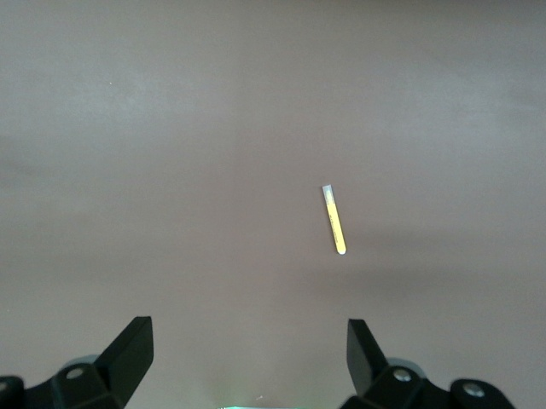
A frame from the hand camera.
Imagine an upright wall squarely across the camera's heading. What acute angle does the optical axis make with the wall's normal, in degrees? 81°.
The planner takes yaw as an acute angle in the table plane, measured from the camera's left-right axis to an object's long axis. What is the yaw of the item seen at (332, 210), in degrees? 75°.
